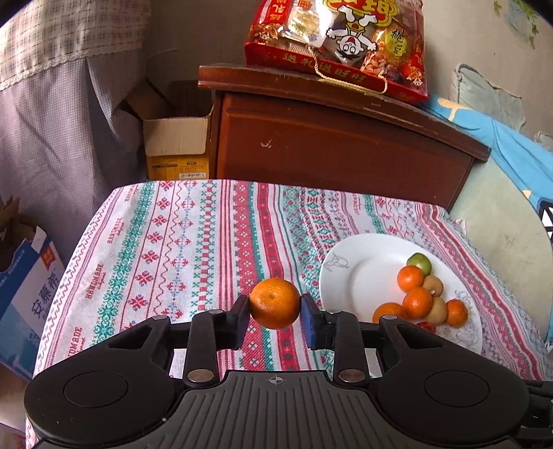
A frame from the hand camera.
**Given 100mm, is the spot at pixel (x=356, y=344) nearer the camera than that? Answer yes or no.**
Yes

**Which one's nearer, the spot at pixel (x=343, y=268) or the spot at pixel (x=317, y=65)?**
The spot at pixel (x=343, y=268)

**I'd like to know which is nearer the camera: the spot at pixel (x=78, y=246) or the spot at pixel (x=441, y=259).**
The spot at pixel (x=78, y=246)

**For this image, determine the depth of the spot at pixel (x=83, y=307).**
170mm

